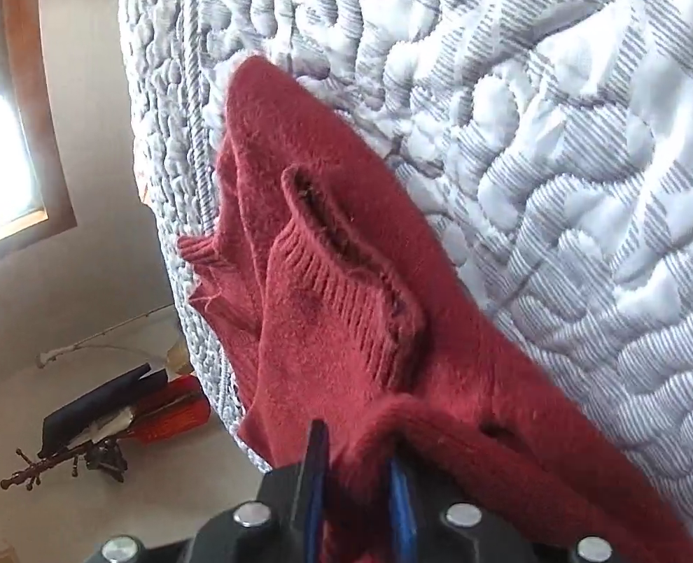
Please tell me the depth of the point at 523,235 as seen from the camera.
0.120 meters

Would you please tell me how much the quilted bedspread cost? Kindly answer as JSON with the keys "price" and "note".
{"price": null, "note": "Sorry, the price of the bedspread can't be told from the photo."}

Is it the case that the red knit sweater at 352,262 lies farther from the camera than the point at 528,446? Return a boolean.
True

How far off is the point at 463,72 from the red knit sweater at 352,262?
0.071 meters

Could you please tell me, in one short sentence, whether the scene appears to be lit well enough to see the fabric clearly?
Yes, the scene is bright enough to see the fabric clearly.

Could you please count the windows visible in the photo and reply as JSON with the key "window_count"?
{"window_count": 1}

